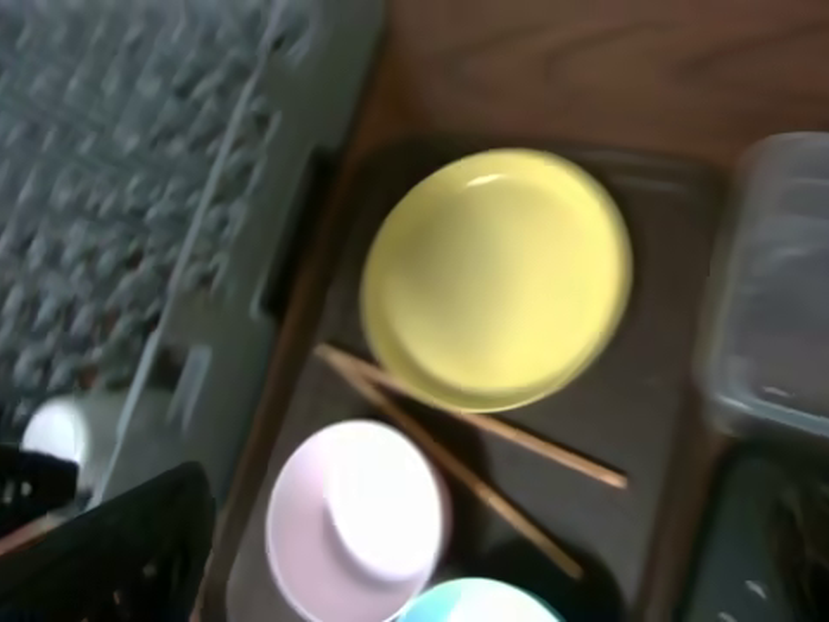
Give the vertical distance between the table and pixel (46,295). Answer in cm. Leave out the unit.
1.6

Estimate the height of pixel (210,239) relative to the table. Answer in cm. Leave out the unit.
8.2

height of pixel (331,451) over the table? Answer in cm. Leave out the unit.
3.0

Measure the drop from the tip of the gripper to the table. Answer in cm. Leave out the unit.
26.2

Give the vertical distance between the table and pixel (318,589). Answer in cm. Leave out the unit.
2.7

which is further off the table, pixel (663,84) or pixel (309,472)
pixel (309,472)

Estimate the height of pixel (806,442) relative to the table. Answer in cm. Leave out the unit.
0.0

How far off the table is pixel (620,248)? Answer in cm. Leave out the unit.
1.6

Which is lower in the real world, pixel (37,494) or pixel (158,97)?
pixel (158,97)

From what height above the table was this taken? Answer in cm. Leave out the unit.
35.8

